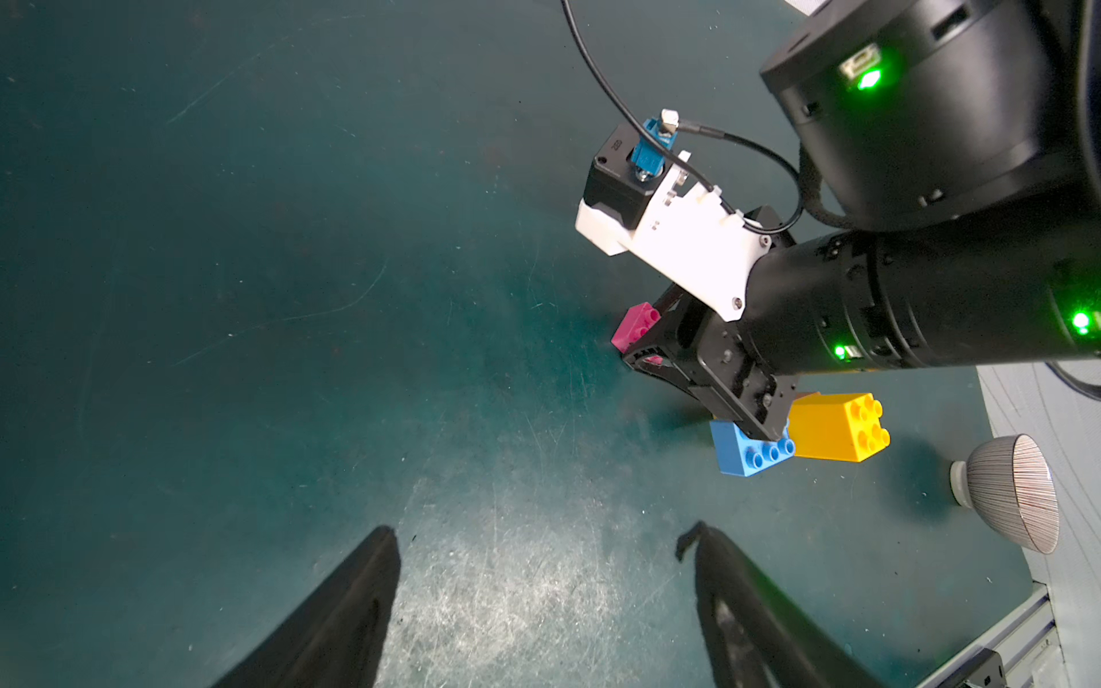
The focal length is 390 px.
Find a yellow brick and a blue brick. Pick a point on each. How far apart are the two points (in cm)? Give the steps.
Yellow brick: pixel (835, 428), depth ≈ 22.7 cm
Blue brick: pixel (743, 454), depth ≈ 23.0 cm
Difference across the image ≈ 5.5 cm
Depth difference = 23.0 - 22.7 = 0.3 cm
Total distance = sqrt(difference across the image^2 + depth difference^2) = sqrt(5.5^2 + 0.3^2) = 5.5 cm
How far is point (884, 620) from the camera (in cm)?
35.2
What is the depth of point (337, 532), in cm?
17.9
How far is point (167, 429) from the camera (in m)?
0.159
